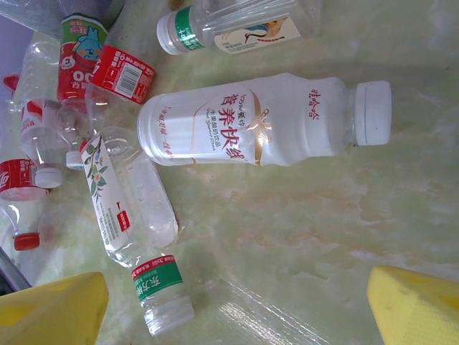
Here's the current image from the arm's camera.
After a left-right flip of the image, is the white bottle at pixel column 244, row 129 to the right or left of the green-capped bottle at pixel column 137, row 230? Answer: left
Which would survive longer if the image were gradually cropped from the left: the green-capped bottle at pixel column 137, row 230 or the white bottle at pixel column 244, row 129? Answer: the white bottle
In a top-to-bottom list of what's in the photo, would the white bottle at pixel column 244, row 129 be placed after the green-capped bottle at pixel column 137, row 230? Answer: no
